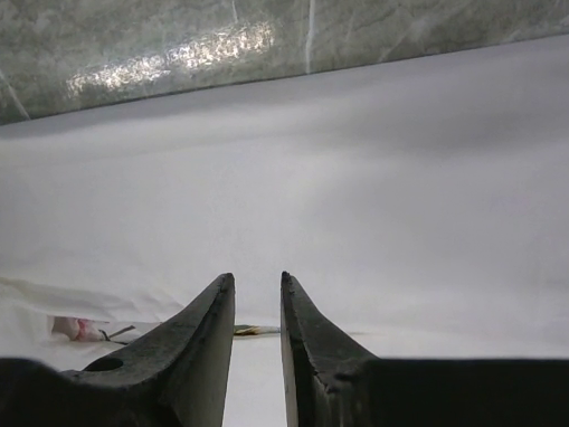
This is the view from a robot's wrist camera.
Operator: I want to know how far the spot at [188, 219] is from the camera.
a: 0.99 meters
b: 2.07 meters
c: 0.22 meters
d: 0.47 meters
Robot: c
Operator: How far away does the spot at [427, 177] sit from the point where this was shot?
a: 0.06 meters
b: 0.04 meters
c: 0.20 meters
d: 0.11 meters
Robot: c
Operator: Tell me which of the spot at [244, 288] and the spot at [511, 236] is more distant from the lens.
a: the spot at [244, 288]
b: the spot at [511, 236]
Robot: a
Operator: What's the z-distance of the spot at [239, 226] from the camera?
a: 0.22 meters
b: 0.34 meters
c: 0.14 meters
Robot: a
